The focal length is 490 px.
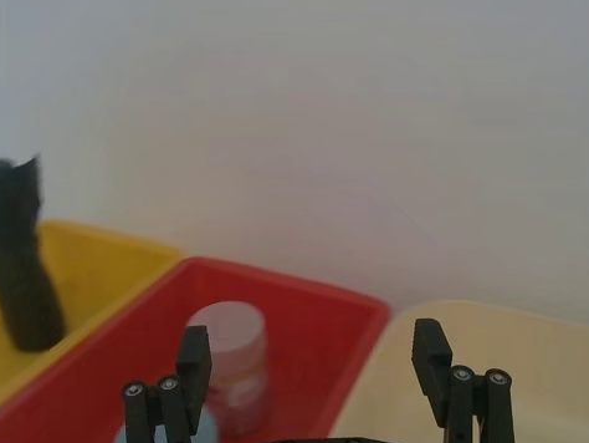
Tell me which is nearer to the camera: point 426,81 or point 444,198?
point 426,81

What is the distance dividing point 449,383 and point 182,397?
7.9 cm

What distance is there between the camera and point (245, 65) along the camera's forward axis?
0.402 metres

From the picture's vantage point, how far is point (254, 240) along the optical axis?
47.9 centimetres

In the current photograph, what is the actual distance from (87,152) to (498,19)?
42.1cm

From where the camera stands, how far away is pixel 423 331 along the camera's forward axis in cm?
16.4

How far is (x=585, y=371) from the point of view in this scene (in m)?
0.324

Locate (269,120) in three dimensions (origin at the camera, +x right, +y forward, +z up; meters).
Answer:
(-0.022, 0.414, 0.085)

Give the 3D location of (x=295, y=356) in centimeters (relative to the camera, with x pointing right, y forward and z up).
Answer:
(0.0, 40.3, -11.1)

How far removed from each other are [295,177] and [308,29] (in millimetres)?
122

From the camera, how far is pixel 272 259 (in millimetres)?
479

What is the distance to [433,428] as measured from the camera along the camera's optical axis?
0.338 meters

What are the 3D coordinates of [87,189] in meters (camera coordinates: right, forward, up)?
(-0.238, 0.559, 0.036)

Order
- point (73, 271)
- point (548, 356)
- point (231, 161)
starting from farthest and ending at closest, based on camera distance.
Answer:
1. point (73, 271)
2. point (231, 161)
3. point (548, 356)

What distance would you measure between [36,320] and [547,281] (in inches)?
16.18

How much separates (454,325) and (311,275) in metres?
0.155

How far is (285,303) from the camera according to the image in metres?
0.388

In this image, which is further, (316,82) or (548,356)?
(316,82)

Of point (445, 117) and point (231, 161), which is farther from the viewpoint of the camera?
point (231, 161)

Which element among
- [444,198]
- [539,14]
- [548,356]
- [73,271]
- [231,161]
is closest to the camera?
[539,14]

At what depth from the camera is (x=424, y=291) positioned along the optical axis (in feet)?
1.377

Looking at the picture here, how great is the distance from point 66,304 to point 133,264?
90 millimetres

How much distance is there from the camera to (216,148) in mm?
451
